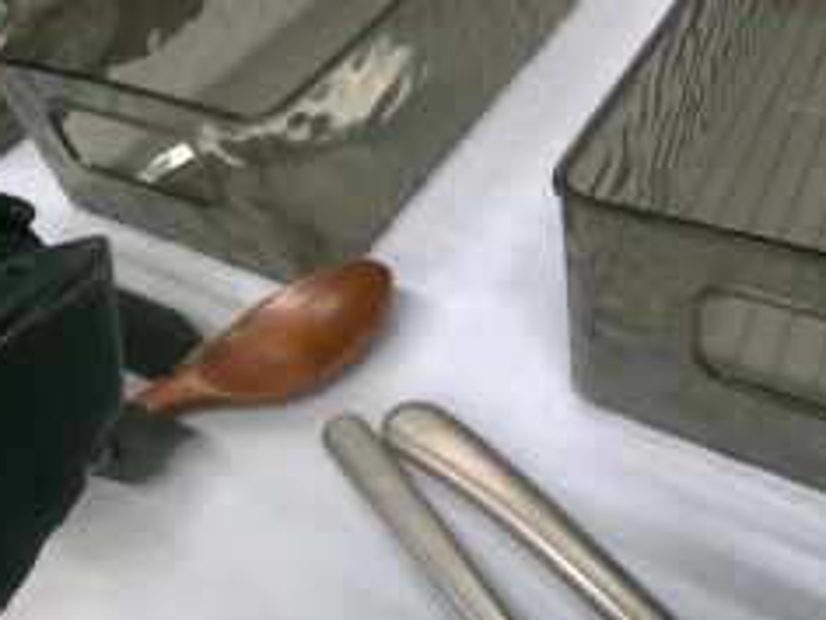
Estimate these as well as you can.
How long do you think the wooden spoon is? I need it in inches. No need to be exact. From one end to the other, the wooden spoon is roughly 3 inches.
